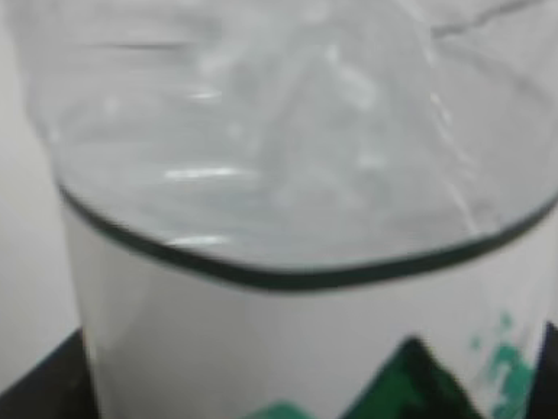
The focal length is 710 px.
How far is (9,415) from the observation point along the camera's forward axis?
3.28 inches

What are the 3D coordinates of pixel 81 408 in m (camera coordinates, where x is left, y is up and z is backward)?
(0.023, -0.024, -0.088)

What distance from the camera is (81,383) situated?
0.090 m

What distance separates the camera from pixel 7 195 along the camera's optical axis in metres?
0.226

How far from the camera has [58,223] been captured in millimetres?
242

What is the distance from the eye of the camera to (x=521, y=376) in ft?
0.310

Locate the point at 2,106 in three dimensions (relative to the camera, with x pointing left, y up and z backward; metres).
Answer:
(0.089, 0.033, -0.234)

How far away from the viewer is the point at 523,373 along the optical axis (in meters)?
0.093

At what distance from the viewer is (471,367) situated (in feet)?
0.380

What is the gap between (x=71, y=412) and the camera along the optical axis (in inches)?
3.33
